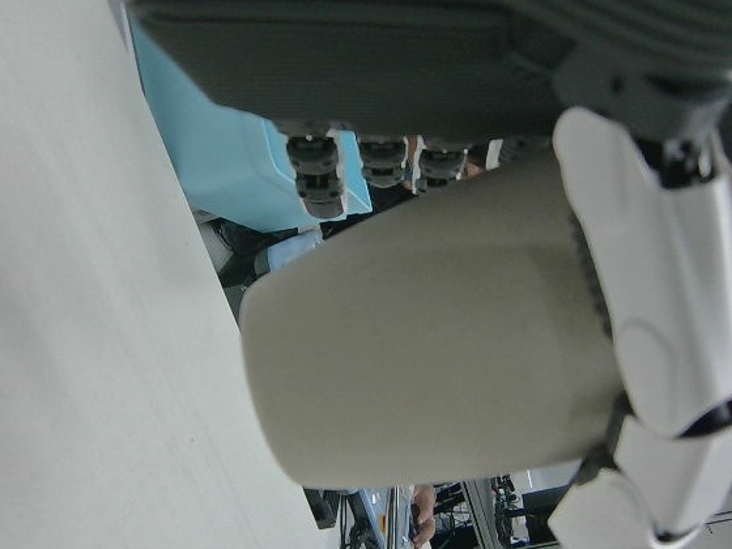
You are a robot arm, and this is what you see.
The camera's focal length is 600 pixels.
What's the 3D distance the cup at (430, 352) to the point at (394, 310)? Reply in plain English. About 1.1 cm apart.
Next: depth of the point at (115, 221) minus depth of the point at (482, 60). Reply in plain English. It's 33.5 cm deeper.
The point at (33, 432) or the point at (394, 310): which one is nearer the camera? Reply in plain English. Closer: the point at (394, 310)
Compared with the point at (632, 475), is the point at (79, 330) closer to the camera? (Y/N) N
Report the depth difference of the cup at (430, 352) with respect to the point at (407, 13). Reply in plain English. Around 3.8 cm deeper.
